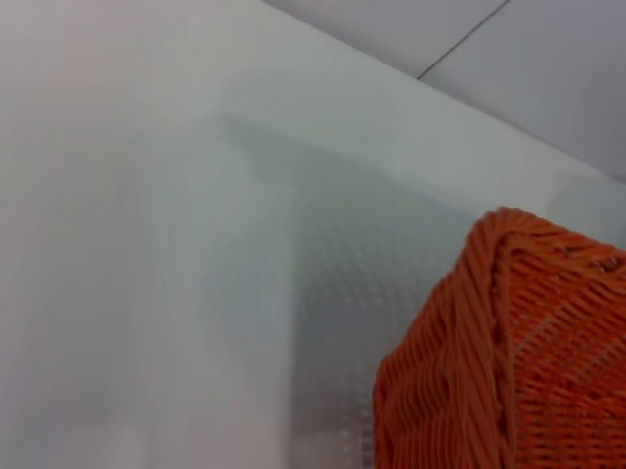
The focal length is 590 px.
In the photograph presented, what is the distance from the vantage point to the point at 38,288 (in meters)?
0.20

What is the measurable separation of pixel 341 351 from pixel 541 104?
0.28 meters

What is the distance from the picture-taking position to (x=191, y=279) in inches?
9.47

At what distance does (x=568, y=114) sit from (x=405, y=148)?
16.6cm

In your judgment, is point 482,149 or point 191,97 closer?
point 191,97

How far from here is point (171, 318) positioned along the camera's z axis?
0.750 ft

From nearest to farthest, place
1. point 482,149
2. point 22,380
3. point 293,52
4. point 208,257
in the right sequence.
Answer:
point 22,380 < point 208,257 < point 293,52 < point 482,149

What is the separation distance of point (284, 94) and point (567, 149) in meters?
0.29

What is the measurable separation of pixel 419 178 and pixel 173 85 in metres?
0.16

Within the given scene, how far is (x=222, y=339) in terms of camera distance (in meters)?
0.24

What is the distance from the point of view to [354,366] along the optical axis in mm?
272

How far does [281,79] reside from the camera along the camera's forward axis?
1.069 ft

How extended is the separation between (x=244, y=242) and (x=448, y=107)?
222mm

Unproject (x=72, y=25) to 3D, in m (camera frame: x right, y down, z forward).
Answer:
(-0.100, -0.091, 0.259)

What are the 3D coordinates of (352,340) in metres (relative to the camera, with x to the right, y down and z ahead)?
(0.022, 0.048, 0.278)

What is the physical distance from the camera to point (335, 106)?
0.34 metres

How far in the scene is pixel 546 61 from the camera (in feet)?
1.32

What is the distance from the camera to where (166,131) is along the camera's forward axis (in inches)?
10.43

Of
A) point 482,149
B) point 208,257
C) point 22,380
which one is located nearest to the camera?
point 22,380

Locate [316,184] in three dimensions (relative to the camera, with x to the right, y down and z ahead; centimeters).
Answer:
(0.5, -2.8, 30.8)

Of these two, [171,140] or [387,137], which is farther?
[387,137]

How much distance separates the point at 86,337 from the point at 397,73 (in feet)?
0.91

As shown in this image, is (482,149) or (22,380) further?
(482,149)
